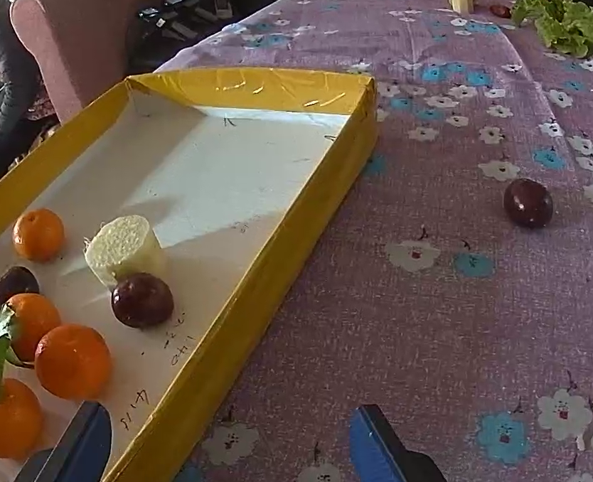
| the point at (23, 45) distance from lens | 112.3 cm |
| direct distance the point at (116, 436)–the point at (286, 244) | 11.1 cm |
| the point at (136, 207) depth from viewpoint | 27.8 cm |
